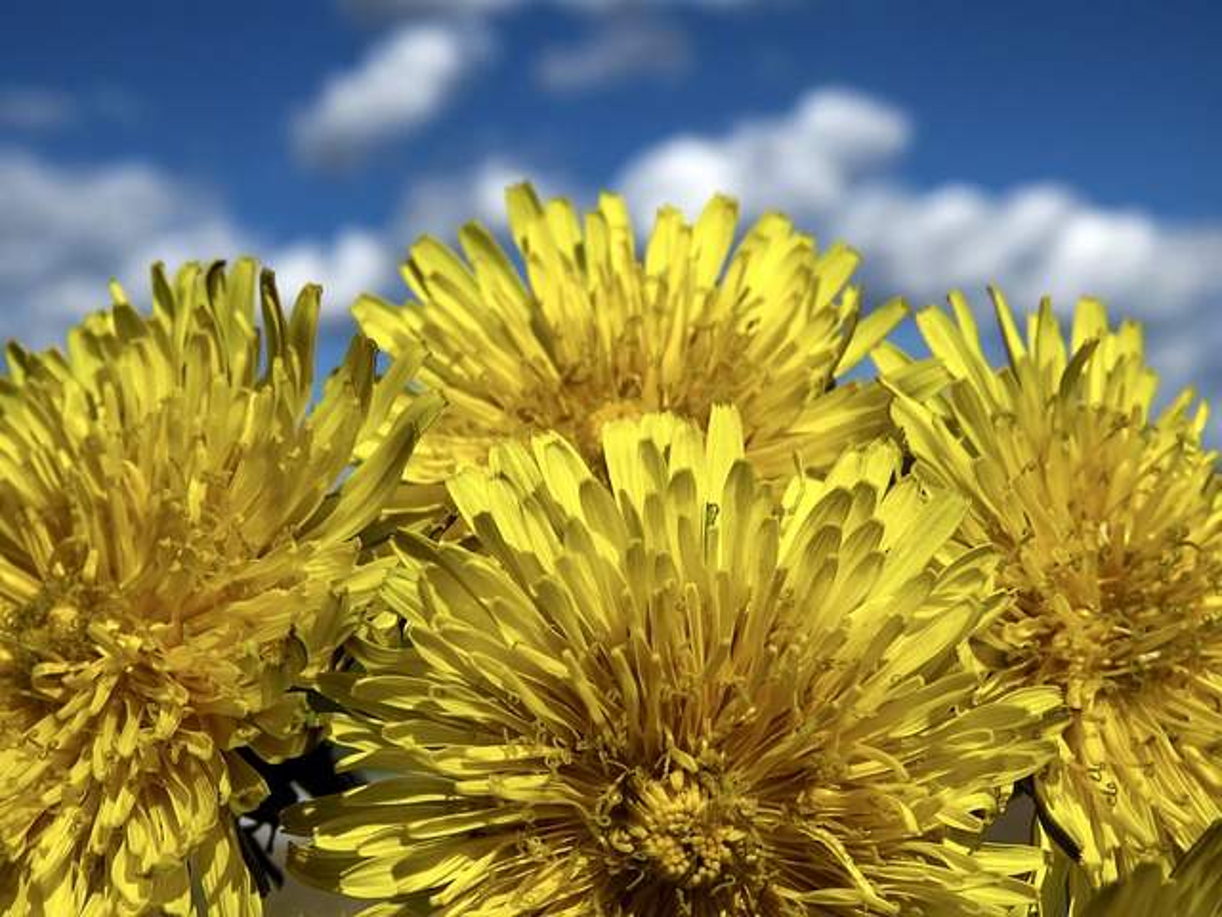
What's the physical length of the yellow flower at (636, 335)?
38 mm

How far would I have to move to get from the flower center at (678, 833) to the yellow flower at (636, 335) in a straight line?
42 mm

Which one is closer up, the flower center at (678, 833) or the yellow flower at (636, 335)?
the flower center

